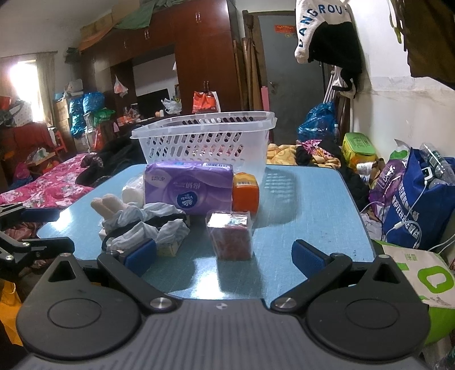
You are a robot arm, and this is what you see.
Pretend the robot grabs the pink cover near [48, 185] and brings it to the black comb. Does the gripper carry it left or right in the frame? Right
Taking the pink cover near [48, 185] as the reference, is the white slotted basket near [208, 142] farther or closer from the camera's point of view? Closer
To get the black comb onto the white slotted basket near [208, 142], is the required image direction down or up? Up
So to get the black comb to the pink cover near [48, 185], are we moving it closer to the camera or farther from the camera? Farther
